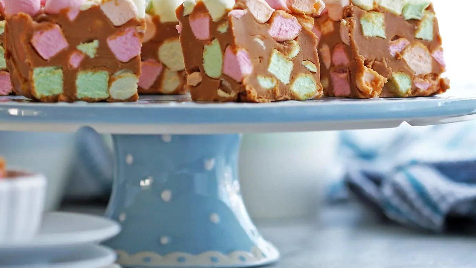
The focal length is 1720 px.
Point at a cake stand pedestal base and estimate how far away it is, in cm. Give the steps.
Location: (182, 204)
Edge pixels: (114, 137), (266, 263)
Size in pixels = √((266 − 114)² + (263 − 137)²) = 197 px
True size ≈ 9.5 cm
Distance = focal length × true size / size in pixels = 1720 × 9.5 / 197 = 82.9 cm
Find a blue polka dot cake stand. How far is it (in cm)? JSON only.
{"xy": [173, 155], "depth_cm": 83.1}
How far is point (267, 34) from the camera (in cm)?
75.6
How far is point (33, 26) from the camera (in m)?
0.750
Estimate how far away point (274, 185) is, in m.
0.966
